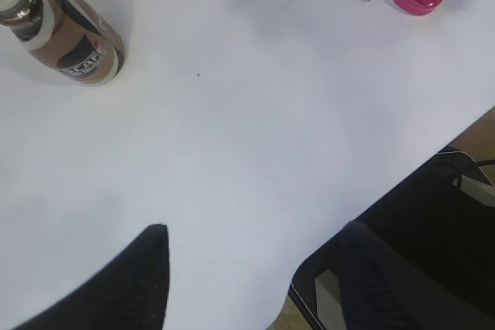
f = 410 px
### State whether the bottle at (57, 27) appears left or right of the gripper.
Left.

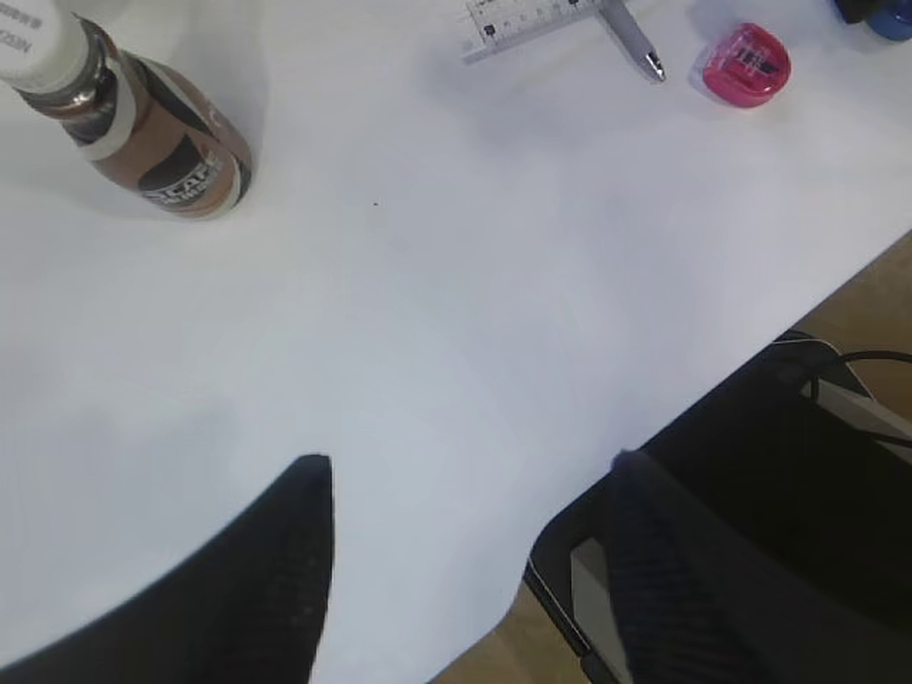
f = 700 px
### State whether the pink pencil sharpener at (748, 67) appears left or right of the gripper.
Right.

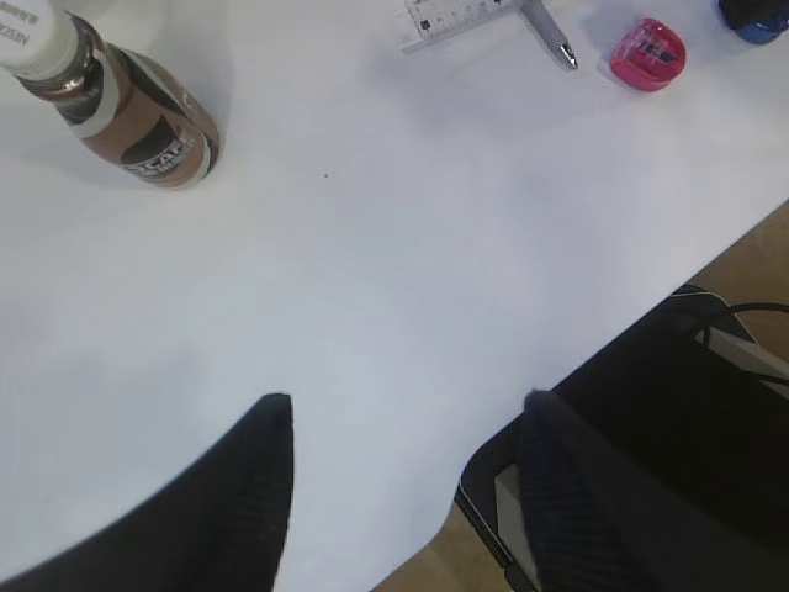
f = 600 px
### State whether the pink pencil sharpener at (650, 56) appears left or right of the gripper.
Right.

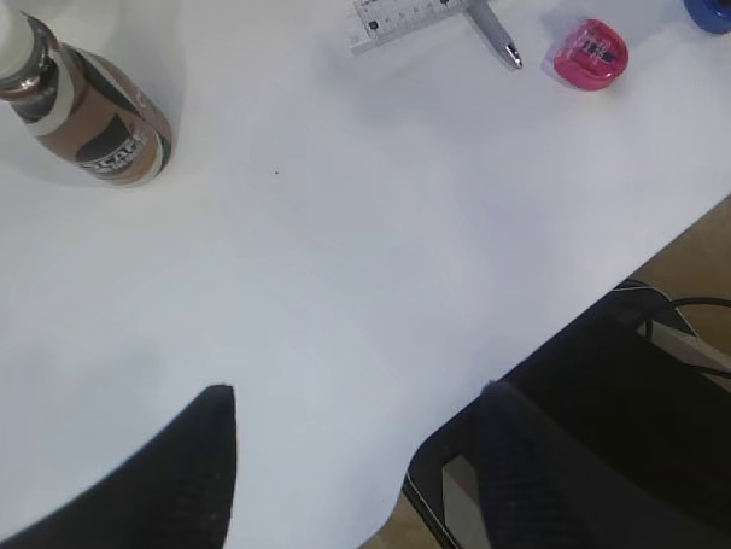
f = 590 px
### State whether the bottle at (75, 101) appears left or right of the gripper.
Left.

